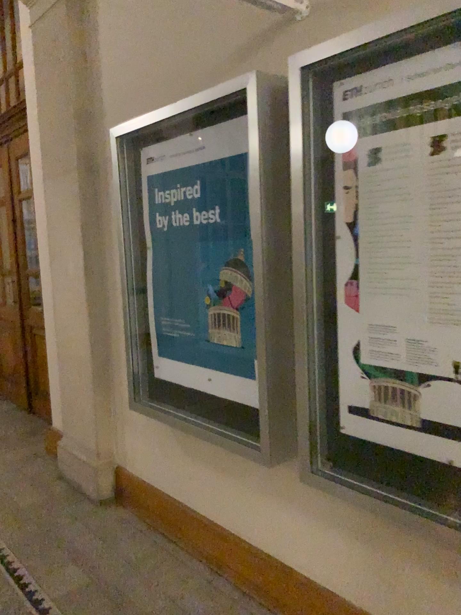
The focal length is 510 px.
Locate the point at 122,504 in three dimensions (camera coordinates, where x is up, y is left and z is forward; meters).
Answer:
(-1.26, 0.66, 3.16)

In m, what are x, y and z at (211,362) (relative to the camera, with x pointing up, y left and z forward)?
(-0.28, 0.08, 2.36)

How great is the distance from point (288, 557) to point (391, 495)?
2.65ft

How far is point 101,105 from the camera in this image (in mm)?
3018

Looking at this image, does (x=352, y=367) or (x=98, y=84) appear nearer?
(x=352, y=367)

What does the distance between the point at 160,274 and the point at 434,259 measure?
4.71 ft

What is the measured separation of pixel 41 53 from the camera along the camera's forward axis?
3.27m

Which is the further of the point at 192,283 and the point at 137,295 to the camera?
the point at 137,295

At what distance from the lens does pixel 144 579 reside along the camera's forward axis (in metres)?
2.46

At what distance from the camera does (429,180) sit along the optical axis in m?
1.47

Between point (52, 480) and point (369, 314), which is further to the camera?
point (52, 480)

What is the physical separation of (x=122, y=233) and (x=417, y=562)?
2016mm

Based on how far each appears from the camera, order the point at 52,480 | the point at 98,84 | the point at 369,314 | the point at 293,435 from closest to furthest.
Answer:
1. the point at 369,314
2. the point at 293,435
3. the point at 98,84
4. the point at 52,480

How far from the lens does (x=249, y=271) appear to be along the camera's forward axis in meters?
2.09

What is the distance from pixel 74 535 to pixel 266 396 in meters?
1.59

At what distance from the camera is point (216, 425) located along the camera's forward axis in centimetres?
230

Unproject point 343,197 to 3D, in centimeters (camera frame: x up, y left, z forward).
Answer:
(34, -38, 170)

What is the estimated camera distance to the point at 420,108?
147 centimetres

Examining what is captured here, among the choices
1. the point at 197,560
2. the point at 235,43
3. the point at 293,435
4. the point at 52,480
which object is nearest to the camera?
the point at 293,435

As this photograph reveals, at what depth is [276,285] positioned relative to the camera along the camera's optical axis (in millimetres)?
1957

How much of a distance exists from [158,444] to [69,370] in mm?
954

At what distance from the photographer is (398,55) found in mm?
1504

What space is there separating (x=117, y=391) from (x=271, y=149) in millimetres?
1864
